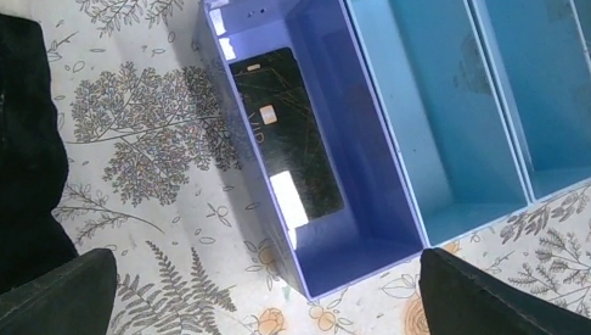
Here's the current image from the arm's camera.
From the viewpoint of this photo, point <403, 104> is 14.7 inches away.
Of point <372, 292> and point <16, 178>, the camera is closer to point <16, 178>.
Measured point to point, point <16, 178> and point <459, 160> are 10.7 inches apart.
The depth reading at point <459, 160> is 14.2 inches.
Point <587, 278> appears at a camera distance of 16.3 inches.
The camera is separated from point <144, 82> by 12.8 inches.
